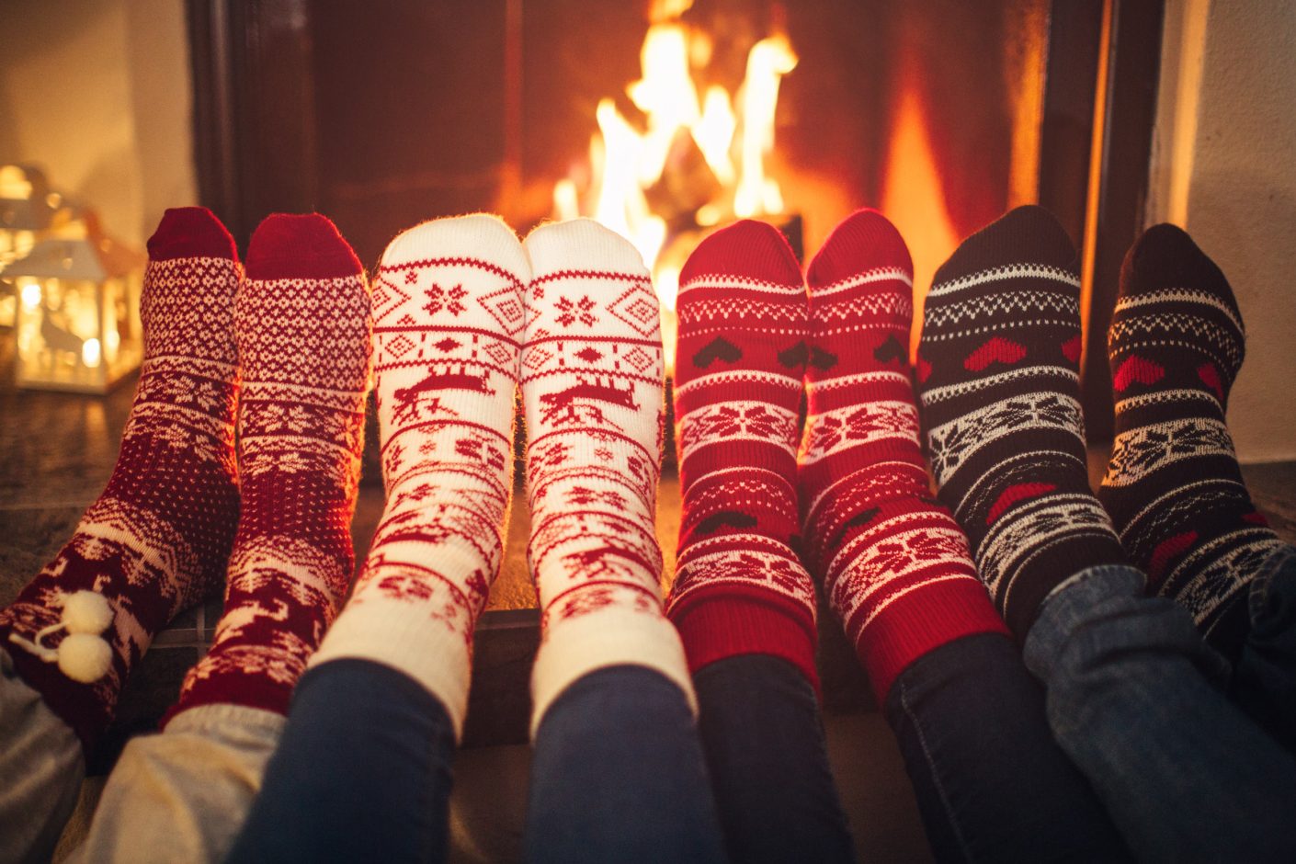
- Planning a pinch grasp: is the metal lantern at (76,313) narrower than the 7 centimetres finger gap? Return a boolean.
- False
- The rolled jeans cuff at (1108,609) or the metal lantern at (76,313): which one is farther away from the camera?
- That would be the metal lantern.
